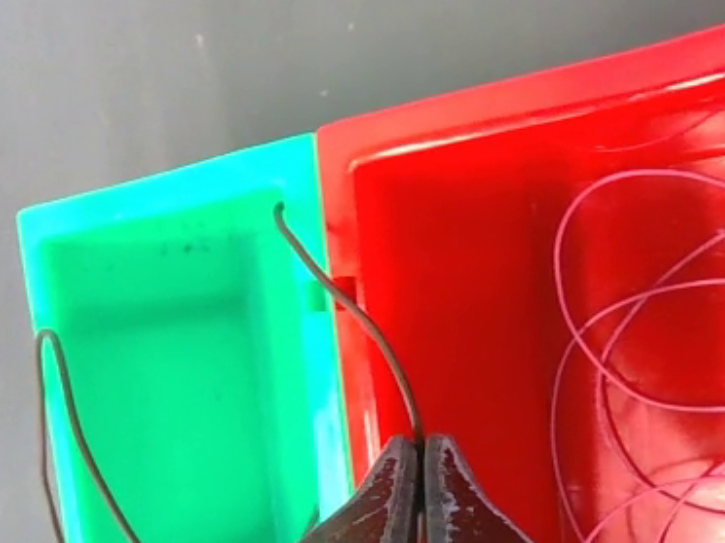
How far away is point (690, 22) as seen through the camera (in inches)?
7.49

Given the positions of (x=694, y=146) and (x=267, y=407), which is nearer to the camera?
(x=694, y=146)

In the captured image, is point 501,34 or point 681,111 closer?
point 681,111

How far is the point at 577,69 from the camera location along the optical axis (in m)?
0.13

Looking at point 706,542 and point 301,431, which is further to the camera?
point 301,431

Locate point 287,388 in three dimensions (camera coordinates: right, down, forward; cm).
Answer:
(-2.7, 4.3, 28.1)

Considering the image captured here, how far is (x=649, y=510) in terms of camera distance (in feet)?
0.64

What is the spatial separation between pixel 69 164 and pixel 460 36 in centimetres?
21.2

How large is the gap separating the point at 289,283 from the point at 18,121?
198mm

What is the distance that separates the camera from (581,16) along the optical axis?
0.21m

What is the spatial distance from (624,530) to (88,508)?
0.518ft

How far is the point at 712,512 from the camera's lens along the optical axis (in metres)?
0.18

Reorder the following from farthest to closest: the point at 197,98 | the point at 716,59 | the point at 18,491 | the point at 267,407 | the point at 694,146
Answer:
the point at 18,491 > the point at 197,98 > the point at 267,407 > the point at 694,146 > the point at 716,59

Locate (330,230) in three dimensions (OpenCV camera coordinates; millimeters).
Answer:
(-6, -8, 162)

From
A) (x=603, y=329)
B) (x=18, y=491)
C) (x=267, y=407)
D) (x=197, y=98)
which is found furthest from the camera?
(x=18, y=491)

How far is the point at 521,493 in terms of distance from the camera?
7.78 inches

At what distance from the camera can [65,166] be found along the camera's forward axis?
1.216 ft

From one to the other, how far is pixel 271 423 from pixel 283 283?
0.172 feet

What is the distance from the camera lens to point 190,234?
10.04 inches

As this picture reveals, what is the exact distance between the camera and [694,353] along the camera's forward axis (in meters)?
0.19

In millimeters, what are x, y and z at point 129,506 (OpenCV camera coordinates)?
(-73, 74, 241)

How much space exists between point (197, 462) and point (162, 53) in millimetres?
164
